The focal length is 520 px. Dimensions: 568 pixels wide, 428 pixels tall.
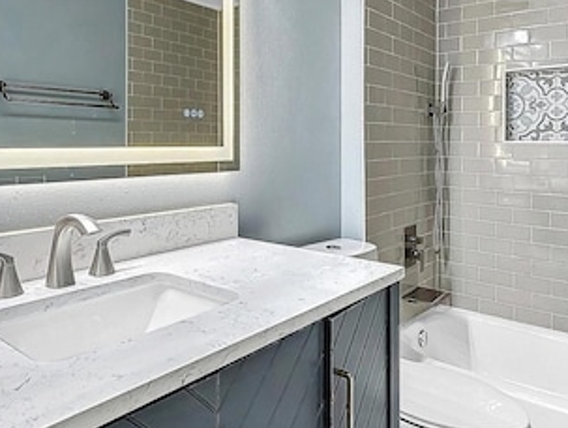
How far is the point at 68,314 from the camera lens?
1.07 meters

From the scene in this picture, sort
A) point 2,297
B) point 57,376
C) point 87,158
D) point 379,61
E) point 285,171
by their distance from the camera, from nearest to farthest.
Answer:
point 57,376 < point 2,297 < point 87,158 < point 285,171 < point 379,61

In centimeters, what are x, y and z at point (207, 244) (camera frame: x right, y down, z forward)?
(-23, 8, 155)

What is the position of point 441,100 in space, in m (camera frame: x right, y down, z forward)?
(0.83, -0.62, 2.80)

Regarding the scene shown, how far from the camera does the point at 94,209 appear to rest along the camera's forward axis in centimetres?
129

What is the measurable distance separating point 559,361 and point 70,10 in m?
2.47

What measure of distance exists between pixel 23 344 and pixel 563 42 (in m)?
2.59

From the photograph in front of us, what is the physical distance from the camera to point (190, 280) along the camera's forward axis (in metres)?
1.19

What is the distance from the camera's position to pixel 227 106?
1.63 metres

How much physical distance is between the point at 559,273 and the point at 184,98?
2026 millimetres

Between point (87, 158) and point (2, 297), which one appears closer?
point (2, 297)

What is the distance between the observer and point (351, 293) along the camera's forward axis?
1140 millimetres

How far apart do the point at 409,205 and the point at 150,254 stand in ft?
5.15

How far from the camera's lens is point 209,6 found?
1.55 m

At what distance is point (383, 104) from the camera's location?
233 centimetres

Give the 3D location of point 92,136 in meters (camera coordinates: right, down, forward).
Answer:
(-0.49, -0.20, 1.28)

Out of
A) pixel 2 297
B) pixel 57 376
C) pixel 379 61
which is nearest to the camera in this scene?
pixel 57 376

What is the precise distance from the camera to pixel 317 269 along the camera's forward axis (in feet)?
4.21

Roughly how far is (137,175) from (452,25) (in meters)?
2.11

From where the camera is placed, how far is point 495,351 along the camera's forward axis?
267 cm

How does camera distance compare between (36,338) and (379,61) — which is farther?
(379,61)

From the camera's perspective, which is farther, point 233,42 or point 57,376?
point 233,42

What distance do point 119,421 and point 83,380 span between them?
2.8 inches
